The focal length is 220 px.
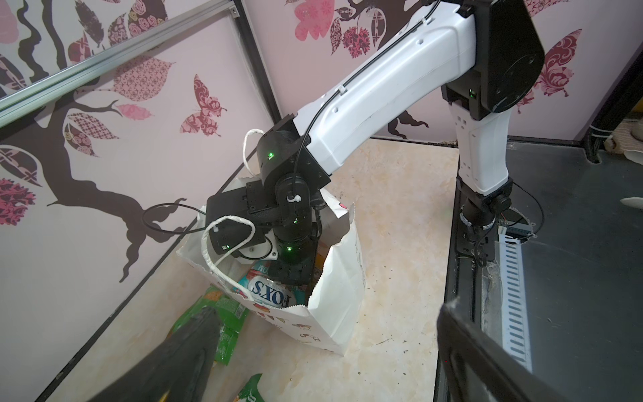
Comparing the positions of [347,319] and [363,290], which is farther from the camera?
[363,290]

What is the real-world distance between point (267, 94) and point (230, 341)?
81.5 centimetres

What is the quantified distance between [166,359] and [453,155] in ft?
2.49

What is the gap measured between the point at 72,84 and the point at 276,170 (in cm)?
51.7

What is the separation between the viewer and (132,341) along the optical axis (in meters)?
0.51

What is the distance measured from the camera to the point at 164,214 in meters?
0.67

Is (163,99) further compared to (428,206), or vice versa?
(163,99)

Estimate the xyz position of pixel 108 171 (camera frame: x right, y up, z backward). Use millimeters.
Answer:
(-525, 45, -542)

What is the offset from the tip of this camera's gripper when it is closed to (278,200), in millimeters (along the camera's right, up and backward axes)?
(-49, 42, -143)

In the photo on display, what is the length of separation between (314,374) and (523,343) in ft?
1.18

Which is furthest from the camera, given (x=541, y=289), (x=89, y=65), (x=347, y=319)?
(x=89, y=65)

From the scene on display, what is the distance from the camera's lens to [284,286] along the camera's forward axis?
422 mm

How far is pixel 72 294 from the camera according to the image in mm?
515

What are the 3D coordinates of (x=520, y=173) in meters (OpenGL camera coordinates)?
(0.510, 0.045, -0.585)

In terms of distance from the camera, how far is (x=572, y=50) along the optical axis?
497 mm

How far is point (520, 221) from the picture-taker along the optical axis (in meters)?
0.50

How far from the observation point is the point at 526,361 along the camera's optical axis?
0.36 m

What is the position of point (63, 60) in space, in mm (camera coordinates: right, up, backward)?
(-521, 243, -444)

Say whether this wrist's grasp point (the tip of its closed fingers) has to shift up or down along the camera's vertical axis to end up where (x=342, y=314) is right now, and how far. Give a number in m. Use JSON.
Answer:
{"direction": "down", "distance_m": 0.116}

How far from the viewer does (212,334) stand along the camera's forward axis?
94mm

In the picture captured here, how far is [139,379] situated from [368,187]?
0.63 m

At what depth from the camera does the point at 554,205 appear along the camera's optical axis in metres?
0.51

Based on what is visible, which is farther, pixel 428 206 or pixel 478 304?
pixel 428 206

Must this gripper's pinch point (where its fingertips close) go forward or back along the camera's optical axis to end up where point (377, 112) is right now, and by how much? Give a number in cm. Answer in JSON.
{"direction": "forward", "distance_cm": 13.6}

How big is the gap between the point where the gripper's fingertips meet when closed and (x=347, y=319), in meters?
0.31

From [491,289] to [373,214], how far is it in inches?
11.00

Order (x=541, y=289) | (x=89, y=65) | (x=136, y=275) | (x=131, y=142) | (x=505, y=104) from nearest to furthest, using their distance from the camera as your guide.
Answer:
(x=505, y=104)
(x=541, y=289)
(x=89, y=65)
(x=131, y=142)
(x=136, y=275)
